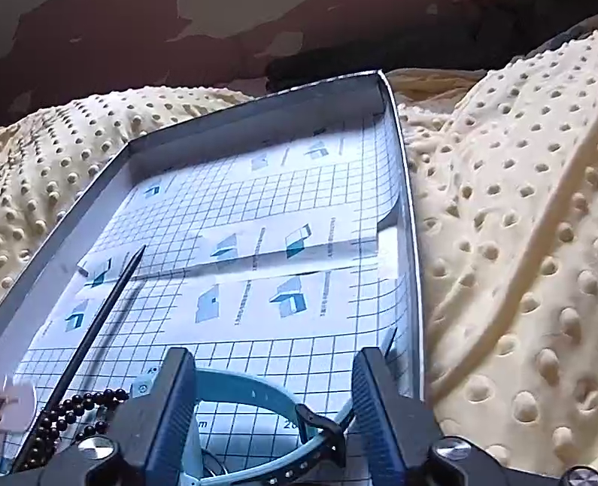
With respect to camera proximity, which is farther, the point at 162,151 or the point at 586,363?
the point at 162,151

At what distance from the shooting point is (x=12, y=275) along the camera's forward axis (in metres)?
0.32

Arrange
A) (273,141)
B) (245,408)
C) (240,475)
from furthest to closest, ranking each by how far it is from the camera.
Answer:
1. (273,141)
2. (245,408)
3. (240,475)

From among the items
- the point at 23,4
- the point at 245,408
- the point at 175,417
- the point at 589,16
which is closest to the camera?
the point at 175,417

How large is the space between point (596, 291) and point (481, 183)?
101 millimetres

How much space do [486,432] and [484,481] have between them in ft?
0.28

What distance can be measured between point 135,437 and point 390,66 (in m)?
0.80

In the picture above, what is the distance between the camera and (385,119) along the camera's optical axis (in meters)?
0.33

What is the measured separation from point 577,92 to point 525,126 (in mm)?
53

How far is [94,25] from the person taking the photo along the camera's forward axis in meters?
1.03

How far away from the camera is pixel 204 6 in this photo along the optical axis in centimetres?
96.8

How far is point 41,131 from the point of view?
477 mm

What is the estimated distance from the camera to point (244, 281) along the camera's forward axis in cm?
25.0

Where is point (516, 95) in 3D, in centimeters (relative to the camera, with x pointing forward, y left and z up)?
(31.8, -17.0, 11.3)

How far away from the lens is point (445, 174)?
282 mm

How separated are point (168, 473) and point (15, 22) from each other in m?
1.43

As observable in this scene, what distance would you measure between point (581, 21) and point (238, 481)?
2.937 feet

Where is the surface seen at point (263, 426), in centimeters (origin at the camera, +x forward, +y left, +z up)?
(17.5, 1.3, -7.3)

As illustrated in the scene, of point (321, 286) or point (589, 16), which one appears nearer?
point (321, 286)

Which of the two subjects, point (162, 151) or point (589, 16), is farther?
point (589, 16)

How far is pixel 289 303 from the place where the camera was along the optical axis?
0.744 ft

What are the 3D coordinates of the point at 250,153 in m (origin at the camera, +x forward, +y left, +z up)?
(0.377, 0.040, 0.074)

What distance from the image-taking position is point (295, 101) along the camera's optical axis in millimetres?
373
